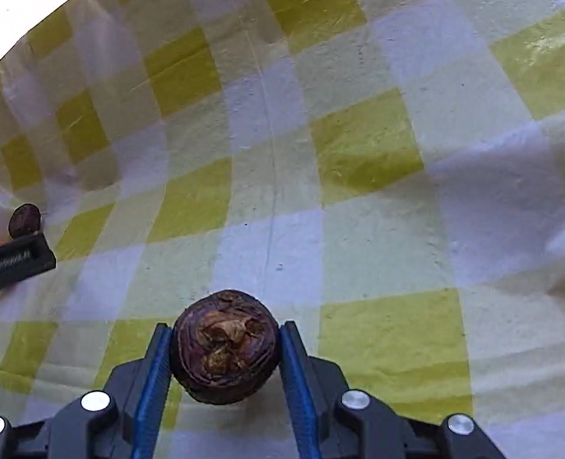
The camera depth at the point at (x=407, y=402) is 4.2in.
The z-distance from the camera to the point at (x=453, y=129) is 5.8in.
The 3D distance between the point at (x=75, y=1) and the point at (x=265, y=144) comes to 8.9in.
When the point at (x=265, y=144) and the point at (x=411, y=275) are compared by distance to the camera, the closer is the point at (x=411, y=275).
